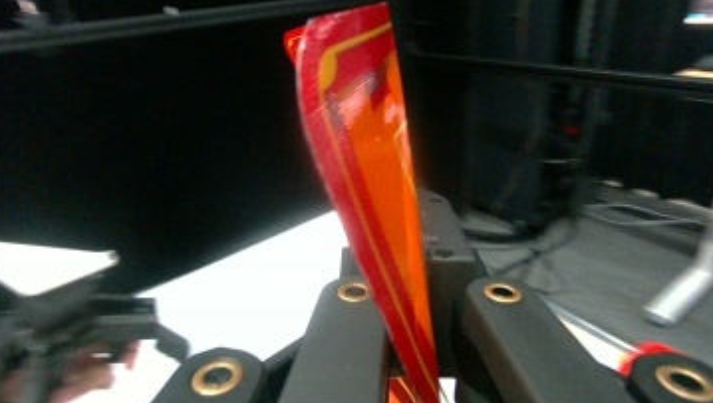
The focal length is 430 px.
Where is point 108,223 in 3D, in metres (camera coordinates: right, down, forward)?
(-0.645, 0.057, 1.122)

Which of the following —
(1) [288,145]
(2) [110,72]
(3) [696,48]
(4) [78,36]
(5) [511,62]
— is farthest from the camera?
(3) [696,48]

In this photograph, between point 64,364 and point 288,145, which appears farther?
point 288,145

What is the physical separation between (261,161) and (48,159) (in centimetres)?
56.4

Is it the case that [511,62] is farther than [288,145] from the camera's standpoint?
No

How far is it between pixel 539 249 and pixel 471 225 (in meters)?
0.286

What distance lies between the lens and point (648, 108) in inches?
74.99

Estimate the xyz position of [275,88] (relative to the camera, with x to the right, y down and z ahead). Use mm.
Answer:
(-253, -353, 1349)

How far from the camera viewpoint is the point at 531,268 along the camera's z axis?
1.655 m

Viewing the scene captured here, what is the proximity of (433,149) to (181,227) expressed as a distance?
0.989 meters

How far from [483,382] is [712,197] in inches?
92.30

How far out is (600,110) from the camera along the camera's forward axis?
1461 mm

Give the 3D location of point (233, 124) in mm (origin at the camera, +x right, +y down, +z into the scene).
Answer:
(-365, -230, 1285)

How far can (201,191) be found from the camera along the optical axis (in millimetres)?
1275

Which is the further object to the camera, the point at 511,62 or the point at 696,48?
the point at 696,48

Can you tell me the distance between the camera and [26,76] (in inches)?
36.82

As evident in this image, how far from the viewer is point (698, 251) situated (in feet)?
5.450

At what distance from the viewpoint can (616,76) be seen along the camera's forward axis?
100.1cm

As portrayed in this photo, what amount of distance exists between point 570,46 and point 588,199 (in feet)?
2.516

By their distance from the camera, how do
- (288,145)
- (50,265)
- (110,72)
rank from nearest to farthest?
1. (50,265)
2. (110,72)
3. (288,145)

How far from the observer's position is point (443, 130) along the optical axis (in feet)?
5.407

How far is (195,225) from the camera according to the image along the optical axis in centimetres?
129.6

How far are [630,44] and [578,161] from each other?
0.637m
